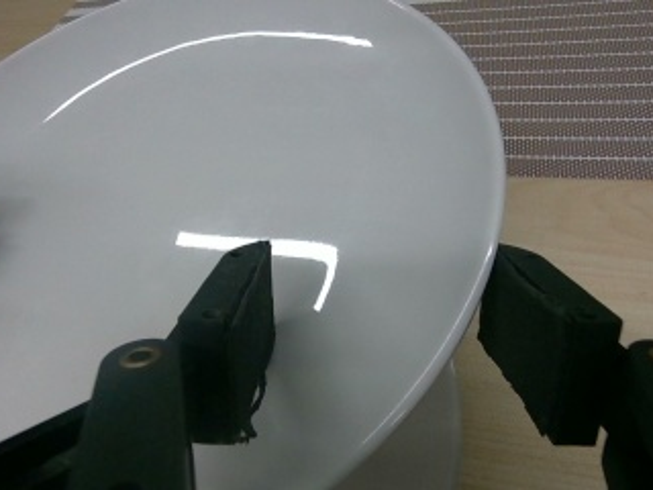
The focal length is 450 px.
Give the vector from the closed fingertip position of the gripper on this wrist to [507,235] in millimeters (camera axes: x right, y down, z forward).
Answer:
(66, -10, 78)

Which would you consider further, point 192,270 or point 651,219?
point 651,219

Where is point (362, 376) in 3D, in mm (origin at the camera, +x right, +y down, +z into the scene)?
(7, 25, 84)

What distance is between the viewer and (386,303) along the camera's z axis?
0.092m

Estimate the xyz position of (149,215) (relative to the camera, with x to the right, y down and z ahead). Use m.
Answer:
(-0.055, -0.009, 0.141)

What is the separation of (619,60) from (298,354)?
0.246 m

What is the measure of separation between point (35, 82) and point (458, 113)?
0.541 feet

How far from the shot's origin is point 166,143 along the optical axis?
158mm

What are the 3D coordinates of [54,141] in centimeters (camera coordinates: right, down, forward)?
(-10.3, -3.9, 17.0)

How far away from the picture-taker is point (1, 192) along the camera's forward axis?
0.159 m

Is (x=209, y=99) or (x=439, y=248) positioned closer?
(x=439, y=248)

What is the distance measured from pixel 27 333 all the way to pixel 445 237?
11.0cm

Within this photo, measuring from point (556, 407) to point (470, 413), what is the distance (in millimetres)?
94

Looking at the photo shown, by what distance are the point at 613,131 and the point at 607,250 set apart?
68 mm

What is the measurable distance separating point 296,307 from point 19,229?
106 mm

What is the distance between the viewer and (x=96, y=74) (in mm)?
179

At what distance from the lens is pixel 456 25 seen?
0.902ft

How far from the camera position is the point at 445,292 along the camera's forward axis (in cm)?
8.7

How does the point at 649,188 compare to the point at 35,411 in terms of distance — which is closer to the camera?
the point at 35,411

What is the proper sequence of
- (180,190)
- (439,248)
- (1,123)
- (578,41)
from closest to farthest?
(439,248) → (180,190) → (1,123) → (578,41)

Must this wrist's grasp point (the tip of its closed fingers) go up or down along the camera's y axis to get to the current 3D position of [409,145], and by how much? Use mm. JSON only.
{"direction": "up", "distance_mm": 31}

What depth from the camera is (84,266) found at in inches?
5.19

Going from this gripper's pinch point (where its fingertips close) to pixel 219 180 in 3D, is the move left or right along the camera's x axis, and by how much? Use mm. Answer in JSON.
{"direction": "left", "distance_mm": 46}

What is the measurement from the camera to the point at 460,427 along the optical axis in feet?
0.489

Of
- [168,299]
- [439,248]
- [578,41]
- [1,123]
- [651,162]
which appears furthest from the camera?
[578,41]

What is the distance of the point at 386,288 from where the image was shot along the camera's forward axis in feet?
0.308

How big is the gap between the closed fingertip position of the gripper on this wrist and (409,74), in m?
0.055
